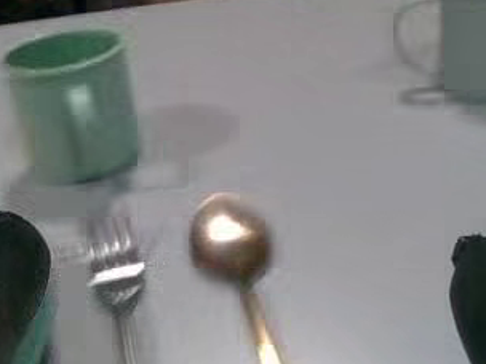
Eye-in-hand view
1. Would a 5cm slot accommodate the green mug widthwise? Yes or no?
No
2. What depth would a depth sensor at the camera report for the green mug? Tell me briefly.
That's 37.2cm.
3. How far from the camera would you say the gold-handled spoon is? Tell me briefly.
32.0cm, roughly.
